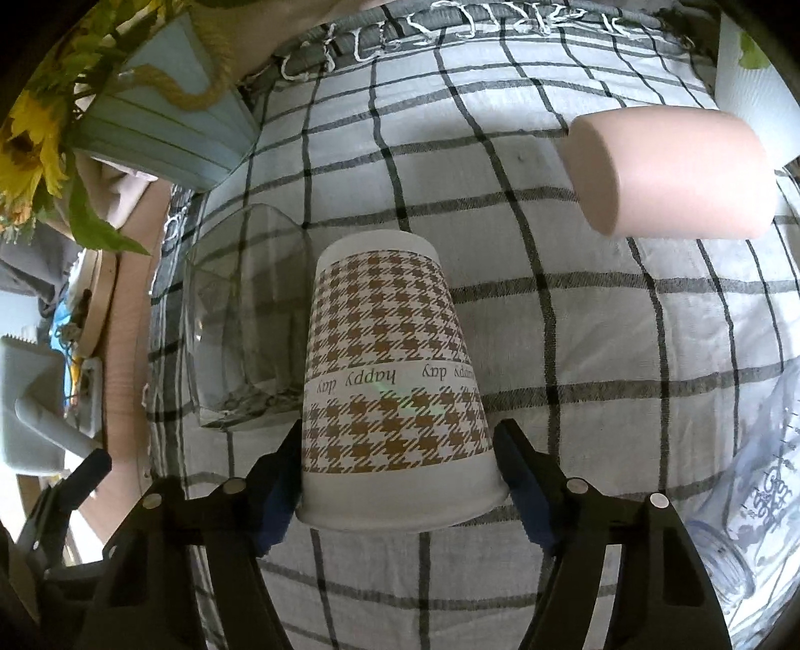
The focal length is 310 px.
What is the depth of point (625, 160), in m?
0.076
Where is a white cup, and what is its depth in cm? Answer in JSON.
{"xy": [398, 452], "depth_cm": 7.2}
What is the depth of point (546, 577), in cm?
10.2
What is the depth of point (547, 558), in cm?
10.5
